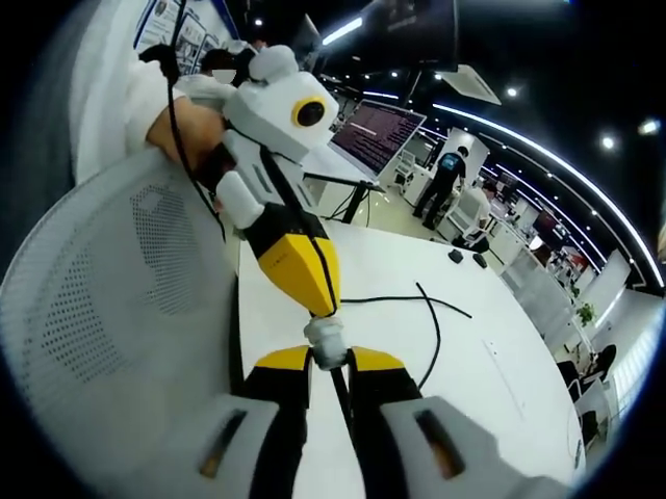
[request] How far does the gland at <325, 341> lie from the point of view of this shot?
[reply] Depth: 4.4 in.
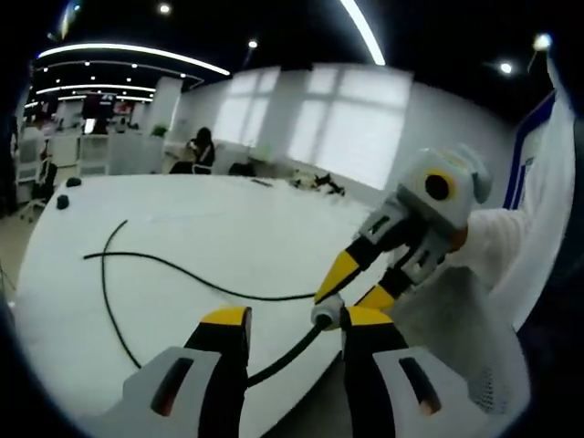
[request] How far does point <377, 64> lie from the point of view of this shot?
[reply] Depth: 69.9 in.
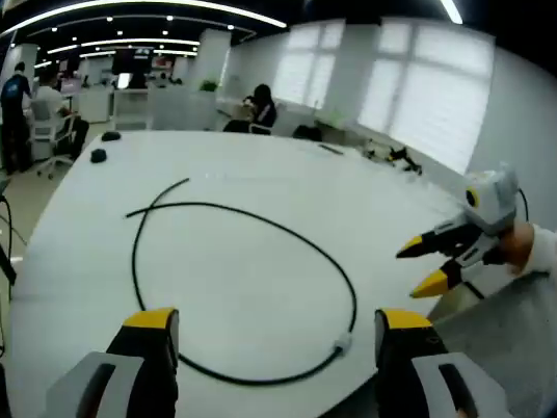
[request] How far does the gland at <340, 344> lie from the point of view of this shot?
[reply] Depth: 9.9 in.
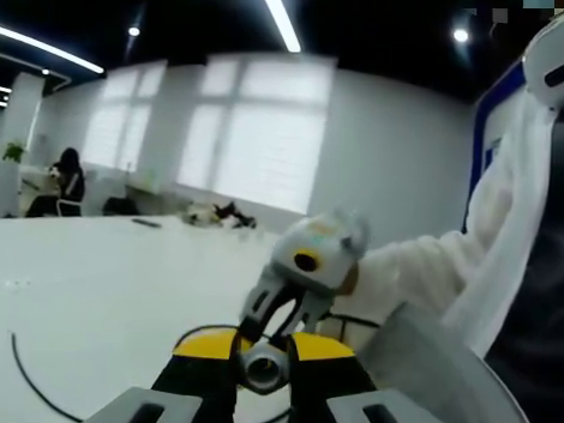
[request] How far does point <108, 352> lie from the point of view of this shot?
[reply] Depth: 11.8 in.
